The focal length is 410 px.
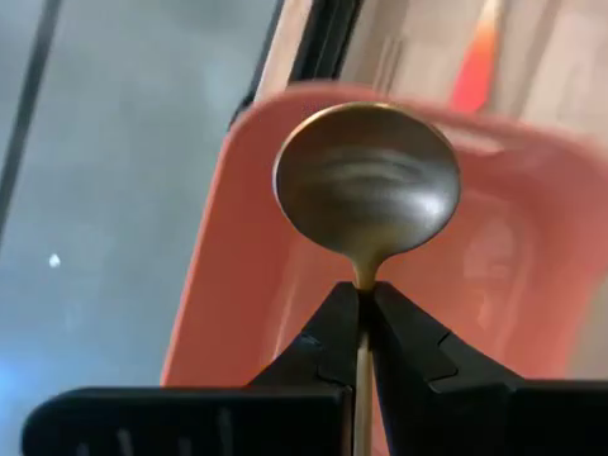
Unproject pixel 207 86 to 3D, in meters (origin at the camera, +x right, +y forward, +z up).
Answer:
(-0.291, 1.257, 0.427)

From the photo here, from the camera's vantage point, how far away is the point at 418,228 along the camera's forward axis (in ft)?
0.298

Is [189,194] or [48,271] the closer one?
[189,194]

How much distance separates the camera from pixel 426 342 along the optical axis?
70mm

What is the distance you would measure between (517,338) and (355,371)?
15.8cm

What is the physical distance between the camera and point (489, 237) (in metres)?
0.189

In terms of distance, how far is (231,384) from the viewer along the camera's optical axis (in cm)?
19.1

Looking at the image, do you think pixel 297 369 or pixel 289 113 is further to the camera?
pixel 289 113

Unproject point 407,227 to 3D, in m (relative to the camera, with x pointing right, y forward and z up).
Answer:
(0.023, 0.091, 0.000)

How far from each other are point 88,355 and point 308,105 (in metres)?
1.541

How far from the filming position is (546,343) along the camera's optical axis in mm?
183

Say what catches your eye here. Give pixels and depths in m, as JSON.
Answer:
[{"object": "spoon", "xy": [367, 190], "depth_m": 0.092}]

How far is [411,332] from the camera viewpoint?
0.074m

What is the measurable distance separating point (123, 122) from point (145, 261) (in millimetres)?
457

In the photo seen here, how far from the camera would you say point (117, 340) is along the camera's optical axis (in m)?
1.376

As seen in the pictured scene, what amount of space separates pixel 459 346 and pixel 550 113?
0.162m

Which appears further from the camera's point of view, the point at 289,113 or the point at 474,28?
the point at 474,28

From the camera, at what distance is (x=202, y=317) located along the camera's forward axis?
15.5 centimetres
